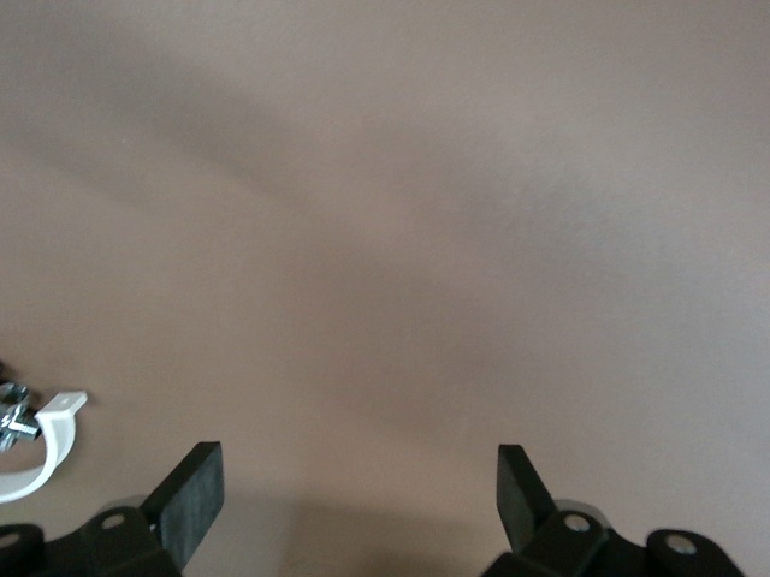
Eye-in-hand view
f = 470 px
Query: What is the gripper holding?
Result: Nothing.
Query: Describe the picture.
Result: A plain beige-grey surface fills most of the view, with two black gripper fingers at the bottom and a curved white piece beside a shiny metal part at the left edge.
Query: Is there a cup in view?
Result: No, there isn't.
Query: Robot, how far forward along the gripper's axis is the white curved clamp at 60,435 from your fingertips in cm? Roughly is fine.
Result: 20 cm
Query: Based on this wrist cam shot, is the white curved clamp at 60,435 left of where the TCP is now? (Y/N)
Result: Y
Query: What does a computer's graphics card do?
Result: It processes and produces the images shown on the screen.
